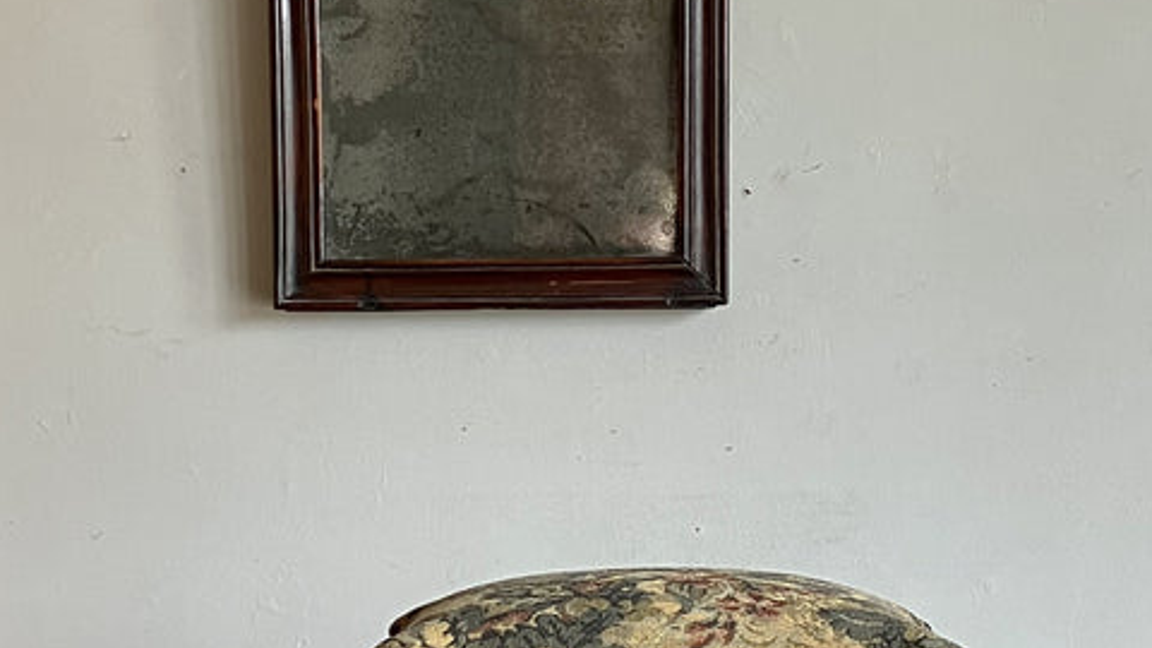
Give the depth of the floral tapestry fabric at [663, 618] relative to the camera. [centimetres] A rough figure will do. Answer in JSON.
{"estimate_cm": 99}
